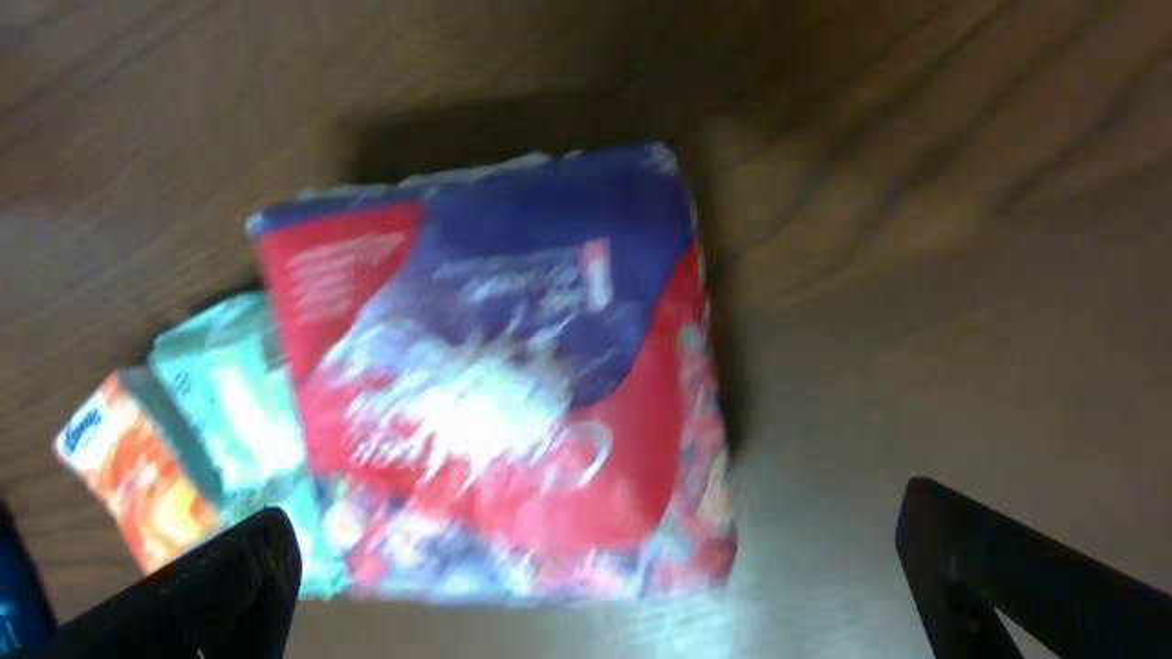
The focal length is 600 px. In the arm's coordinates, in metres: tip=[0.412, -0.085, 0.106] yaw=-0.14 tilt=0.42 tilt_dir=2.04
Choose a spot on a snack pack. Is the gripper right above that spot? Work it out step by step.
Snack pack: at (486, 290)
Spot straight below the gripper: (639, 442)
Offset right in the picture ≈ -0.040 m
Offset up in the picture ≈ 0.039 m
Picture right, in the arm's axes = (cos(yaw), sin(yaw)) = (cos(-0.14), sin(-0.14)) = (0.990, -0.140)
Picture up, in the arm's axes = (-sin(yaw), cos(yaw)) = (0.140, 0.990)
Move = offset right · picture right + offset up · picture up = -0.040 · (0.990, -0.140) + 0.039 · (0.140, 0.990) = (-0.034, 0.044) m
Target = tip + move = (0.412, -0.085) + (-0.034, 0.044) = (0.378, -0.041) m
Distance to move = √((-0.034)² + 0.044²) = 0.056 m
Lined up (within 0.02 m)? 0.056 ≥ 0.02, so no
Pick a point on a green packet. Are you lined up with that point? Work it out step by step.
Green packet: at (217, 365)
Spot straight below the gripper: (639, 442)
Offset right in the picture ≈ -0.162 m
Offset up in the picture ≈ 0.009 m
Picture right, in the arm's axes = (cos(yaw), sin(yaw)) = (cos(-0.14), sin(-0.14)) = (0.990, -0.140)
Picture up, in the arm's axes = (-sin(yaw), cos(yaw)) = (0.140, 0.990)
Move = offset right · picture right + offset up · picture up = -0.162 · (0.990, -0.140) + 0.009 · (0.140, 0.990) = (-0.159, 0.032) m
Target = tip + move = (0.412, -0.085) + (-0.159, 0.032) = (0.253, -0.053) m
Distance to move = √((-0.159)² + 0.032²) = 0.162 m
Lined up (within 0.02 m)? 0.162 ≥ 0.02, so no
